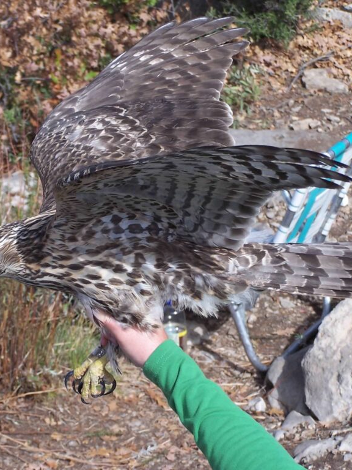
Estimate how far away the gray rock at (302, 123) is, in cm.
763.7
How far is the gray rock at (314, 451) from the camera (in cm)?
408.6
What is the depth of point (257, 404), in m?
5.01
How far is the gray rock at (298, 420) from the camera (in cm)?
457.4
